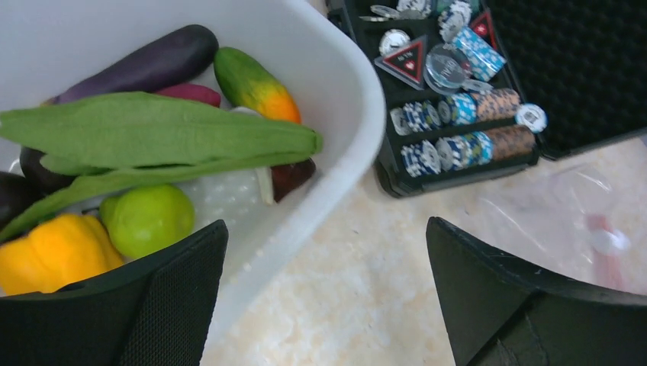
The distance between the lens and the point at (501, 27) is 46.2 centimeters.
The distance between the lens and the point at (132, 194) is 28.0 centimeters.
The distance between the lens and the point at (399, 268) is 38.7 centimeters.
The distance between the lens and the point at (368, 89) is 26.7 centimeters.
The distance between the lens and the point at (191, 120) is 28.8 centimeters.
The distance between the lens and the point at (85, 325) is 6.1 centimeters.
